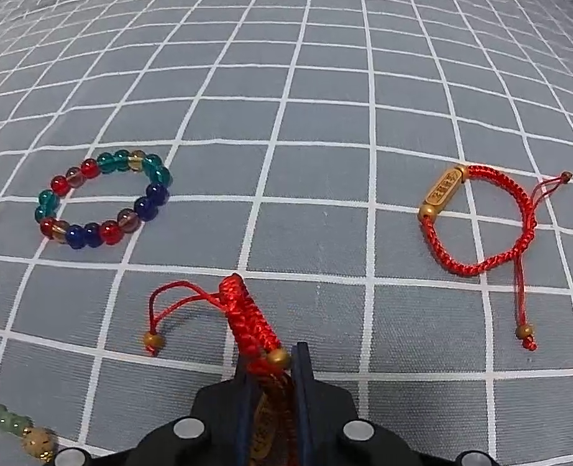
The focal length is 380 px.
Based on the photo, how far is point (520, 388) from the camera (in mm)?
120

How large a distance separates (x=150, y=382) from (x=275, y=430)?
0.159 ft

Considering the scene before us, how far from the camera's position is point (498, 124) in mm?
204

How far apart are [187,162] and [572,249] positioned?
19.7 centimetres

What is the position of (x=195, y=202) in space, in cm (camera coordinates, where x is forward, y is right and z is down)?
(16.6, -4.0, -1.4)

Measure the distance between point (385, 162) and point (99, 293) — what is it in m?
0.143

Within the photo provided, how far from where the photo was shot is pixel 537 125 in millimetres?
206

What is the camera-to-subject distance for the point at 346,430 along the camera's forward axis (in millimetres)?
68

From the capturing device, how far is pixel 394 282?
14.5 centimetres

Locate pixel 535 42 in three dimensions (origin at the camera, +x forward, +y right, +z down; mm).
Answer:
(287, 246, -194)

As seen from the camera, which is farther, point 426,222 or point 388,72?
point 388,72

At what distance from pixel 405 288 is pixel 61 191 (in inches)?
6.64

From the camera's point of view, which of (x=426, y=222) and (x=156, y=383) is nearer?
(x=156, y=383)

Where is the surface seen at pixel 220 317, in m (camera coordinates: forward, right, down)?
(0.137, -0.024, 0.031)

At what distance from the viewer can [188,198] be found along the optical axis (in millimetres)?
168

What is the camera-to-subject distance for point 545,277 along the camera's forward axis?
0.475 ft

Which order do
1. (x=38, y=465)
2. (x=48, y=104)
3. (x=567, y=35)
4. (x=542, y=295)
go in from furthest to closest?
(x=567, y=35), (x=48, y=104), (x=542, y=295), (x=38, y=465)

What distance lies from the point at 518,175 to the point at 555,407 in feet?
0.397

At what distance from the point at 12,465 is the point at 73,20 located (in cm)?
38.0

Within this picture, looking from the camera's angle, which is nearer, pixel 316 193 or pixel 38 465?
pixel 38 465

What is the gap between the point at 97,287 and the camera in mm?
143

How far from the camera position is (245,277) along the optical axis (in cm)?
14.6

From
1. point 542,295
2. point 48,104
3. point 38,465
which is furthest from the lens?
point 48,104
